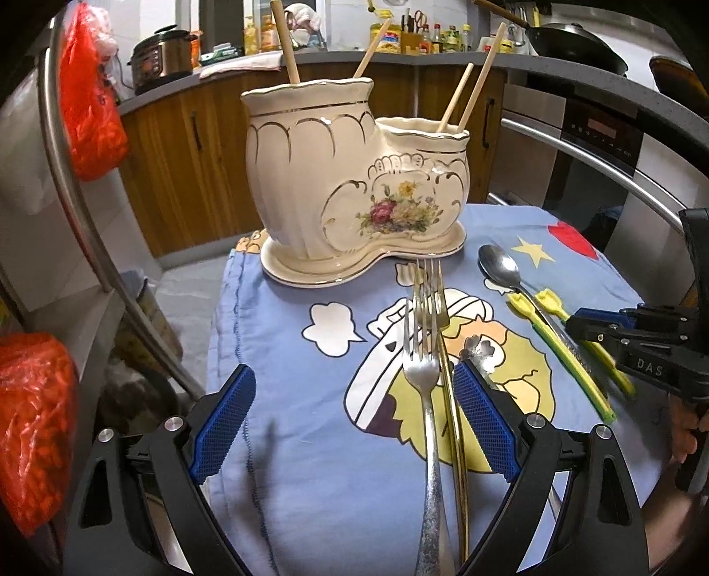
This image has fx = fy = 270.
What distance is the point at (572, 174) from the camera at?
~39.3 cm
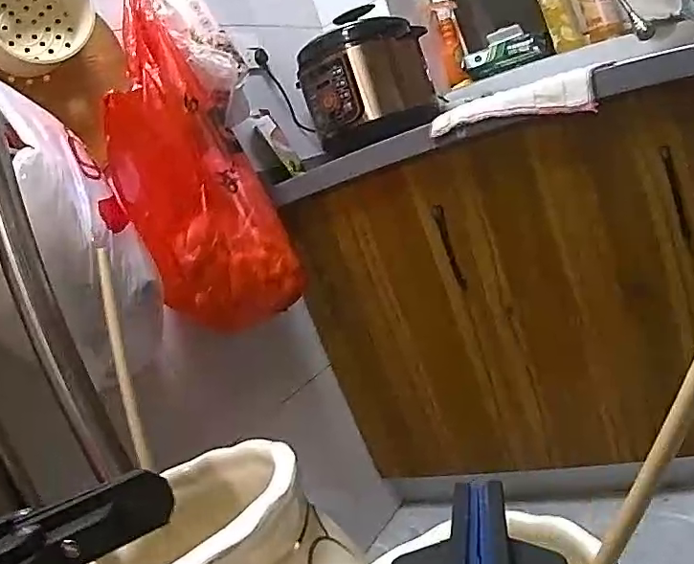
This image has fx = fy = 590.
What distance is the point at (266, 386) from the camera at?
~112.4 cm
